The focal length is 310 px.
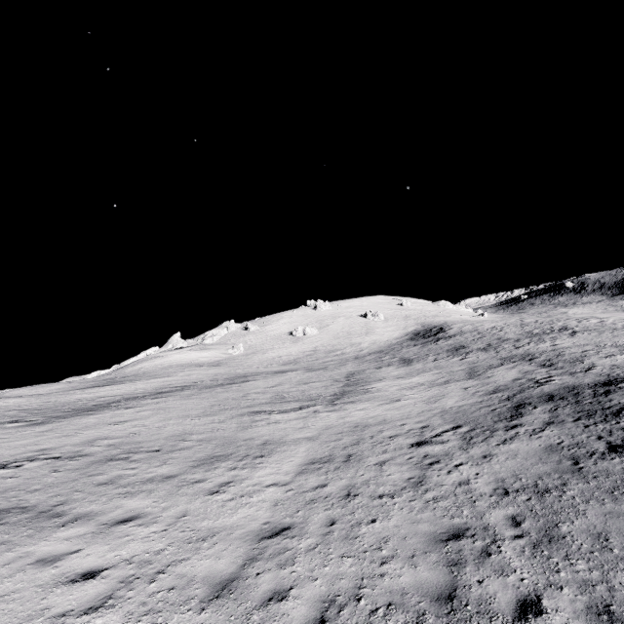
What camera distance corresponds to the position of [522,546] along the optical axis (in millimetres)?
6133

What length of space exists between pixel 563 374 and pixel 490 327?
37583mm

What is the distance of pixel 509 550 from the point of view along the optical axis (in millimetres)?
6074

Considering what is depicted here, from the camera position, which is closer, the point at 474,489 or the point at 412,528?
the point at 412,528

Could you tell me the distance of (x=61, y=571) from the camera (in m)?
6.68

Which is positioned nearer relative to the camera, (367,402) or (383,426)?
(383,426)

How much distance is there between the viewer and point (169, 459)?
1254 cm

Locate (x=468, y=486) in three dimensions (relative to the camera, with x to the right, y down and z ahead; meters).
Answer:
(4.33, 4.82, 8.64)

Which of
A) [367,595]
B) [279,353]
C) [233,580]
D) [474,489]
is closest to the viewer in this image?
[367,595]

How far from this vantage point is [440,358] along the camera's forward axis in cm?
3500

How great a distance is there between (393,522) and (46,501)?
10.4 metres

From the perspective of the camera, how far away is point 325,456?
1198 cm

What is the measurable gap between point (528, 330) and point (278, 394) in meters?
36.4

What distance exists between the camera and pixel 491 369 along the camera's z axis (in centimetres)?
2434

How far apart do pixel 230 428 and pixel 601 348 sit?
1104 inches

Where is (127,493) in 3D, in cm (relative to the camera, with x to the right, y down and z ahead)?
(-588, 578, 992)

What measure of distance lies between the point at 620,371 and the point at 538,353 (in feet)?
32.3

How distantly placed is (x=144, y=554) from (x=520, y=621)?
7.39 metres

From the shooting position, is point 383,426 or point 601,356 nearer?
point 383,426

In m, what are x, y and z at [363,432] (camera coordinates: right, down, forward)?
(2.34, 5.51, 14.29)

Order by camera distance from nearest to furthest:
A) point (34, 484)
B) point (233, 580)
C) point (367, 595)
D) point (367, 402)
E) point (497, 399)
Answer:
point (367, 595)
point (233, 580)
point (34, 484)
point (497, 399)
point (367, 402)

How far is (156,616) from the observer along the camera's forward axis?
5477mm

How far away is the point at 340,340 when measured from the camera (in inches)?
3059
